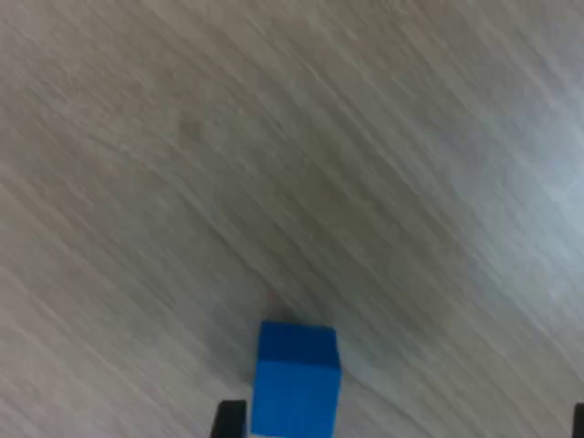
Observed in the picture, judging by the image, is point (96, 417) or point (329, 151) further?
point (96, 417)

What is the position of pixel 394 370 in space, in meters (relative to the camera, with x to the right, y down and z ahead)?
(0.036, 0.052, 0.193)

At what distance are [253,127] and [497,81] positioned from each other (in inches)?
2.89

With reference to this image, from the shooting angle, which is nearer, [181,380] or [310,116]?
[310,116]

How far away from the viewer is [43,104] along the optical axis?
0.545 feet

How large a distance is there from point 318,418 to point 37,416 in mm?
101

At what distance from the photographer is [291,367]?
6.49 inches

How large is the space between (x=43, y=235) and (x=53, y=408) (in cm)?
6.3

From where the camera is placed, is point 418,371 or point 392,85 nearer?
point 392,85

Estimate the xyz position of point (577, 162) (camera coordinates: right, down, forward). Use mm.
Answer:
(88, -18, 173)

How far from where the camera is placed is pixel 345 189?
0.174 m

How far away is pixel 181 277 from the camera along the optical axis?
182mm

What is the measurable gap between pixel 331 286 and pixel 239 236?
3.5cm

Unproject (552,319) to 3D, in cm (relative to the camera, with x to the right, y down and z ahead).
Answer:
(8.7, 3.3, 18.8)

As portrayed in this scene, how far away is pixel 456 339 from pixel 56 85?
150 millimetres

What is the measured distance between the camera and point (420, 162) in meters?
0.172

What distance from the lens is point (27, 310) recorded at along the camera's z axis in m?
0.185

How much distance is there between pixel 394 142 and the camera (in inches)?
6.70

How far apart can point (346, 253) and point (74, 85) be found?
0.317 ft

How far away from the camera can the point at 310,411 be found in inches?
6.56

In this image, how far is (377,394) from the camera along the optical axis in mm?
195
